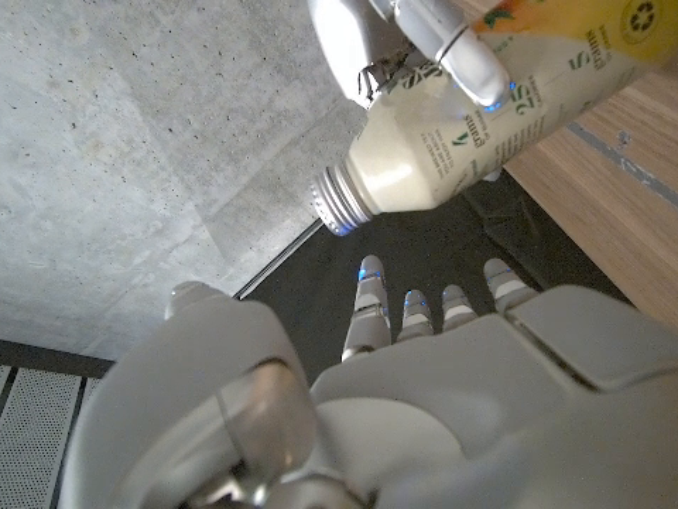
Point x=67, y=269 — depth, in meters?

around 0.992 m

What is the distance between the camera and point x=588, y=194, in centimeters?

around 38.7 cm

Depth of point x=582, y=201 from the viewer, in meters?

around 0.414 m

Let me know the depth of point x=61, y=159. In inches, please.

around 30.8 in

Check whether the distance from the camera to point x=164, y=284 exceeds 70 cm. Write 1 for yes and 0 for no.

1

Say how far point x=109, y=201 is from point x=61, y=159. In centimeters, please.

around 13.0 cm

